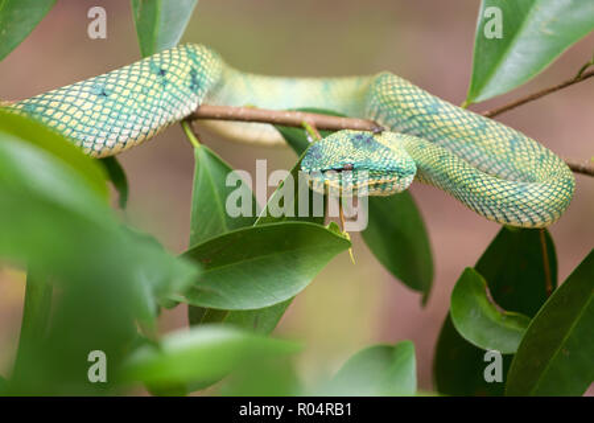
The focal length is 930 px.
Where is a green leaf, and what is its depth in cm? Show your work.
Pixel: (201, 354)
Edge pixels: (124, 368), (296, 344)
Size in pixels = √((296 - 124)² + (368 - 344)²) = 174 px
Physical size ≈ 5.0 cm
Depth = focal length × physical size / size in pixels = 930 × 5.0 / 174 = 26.7 cm
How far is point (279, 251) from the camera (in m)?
0.361
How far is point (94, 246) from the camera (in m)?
0.253
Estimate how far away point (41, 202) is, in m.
0.255
